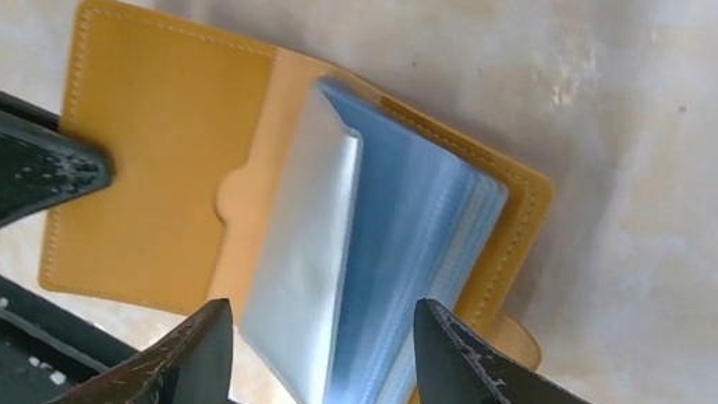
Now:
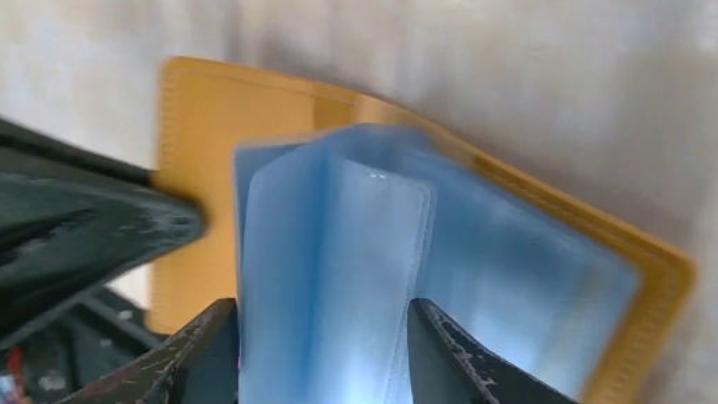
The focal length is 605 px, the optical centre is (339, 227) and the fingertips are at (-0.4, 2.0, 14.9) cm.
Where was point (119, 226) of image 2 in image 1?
[18, 167]
